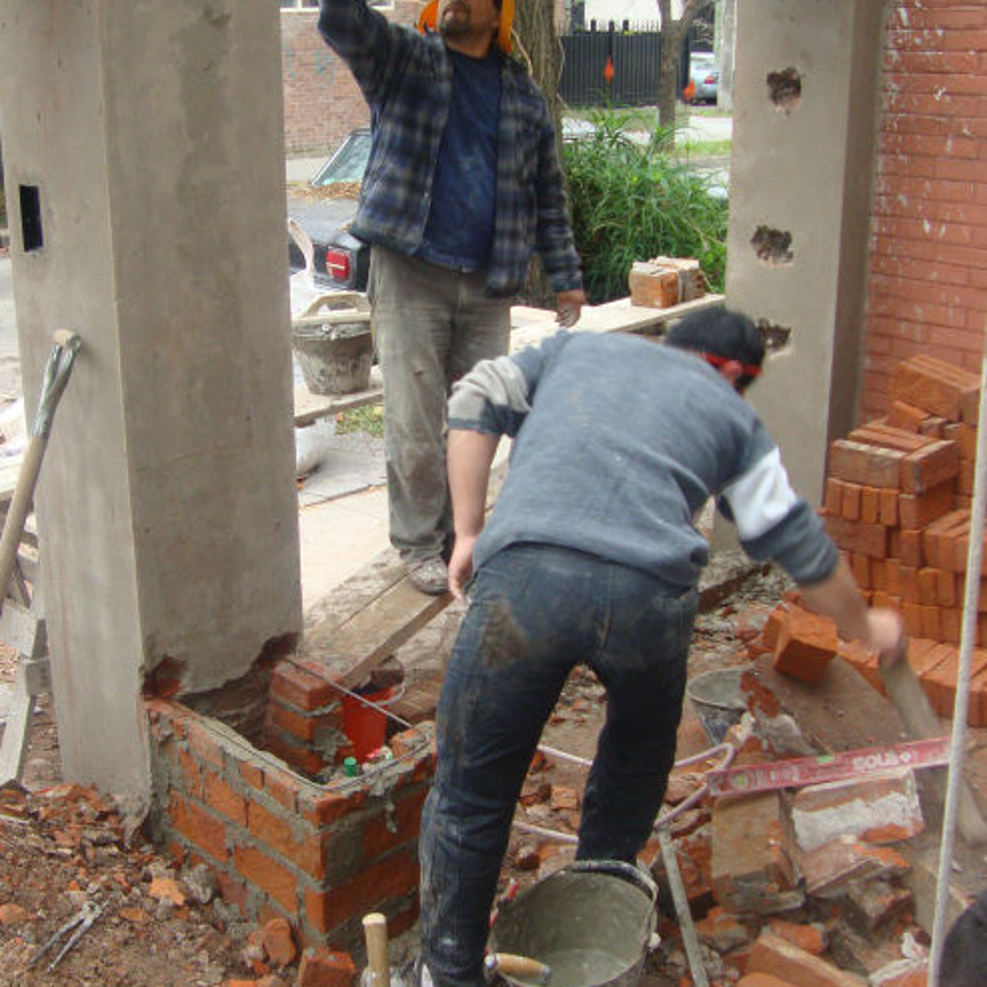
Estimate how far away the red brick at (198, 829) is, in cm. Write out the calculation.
Opposite edges: (161, 814), (233, 843)
True size ≈ 21.9 cm
Size in the image = √((233 − 161)² + (843 − 814)²) = 78 px
Focal length ≈ 1450 px
Depth = focal length × true size ÷ size in the image = 1450 × 21.9 ÷ 78 = 407.1 cm
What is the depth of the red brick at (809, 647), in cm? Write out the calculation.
Opposite edges: (819, 617), (791, 679)
True size ≈ 23.5 cm
Size in the image = √((819 − 791)² + (679 − 617)²) = 68 px
Depth = focal length × true size ÷ size in the image = 1450 × 23.5 ÷ 68 = 501.1 cm
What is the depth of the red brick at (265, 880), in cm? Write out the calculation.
Opposite edges: (237, 846), (298, 910)
True size ≈ 23.5 cm
Size in the image = √((298 − 237)² + (910 − 846)²) = 88 px
Depth = focal length × true size ÷ size in the image = 1450 × 23.5 ÷ 88 = 387.2 cm
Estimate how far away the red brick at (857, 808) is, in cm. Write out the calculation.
Opposite edges: (791, 822), (921, 805)
True size ≈ 39.5 cm
Size in the image = √((921 − 791)² + (822 − 805)²) = 131 px
Depth = focal length × true size ÷ size in the image = 1450 × 39.5 ÷ 131 = 437.2 cm
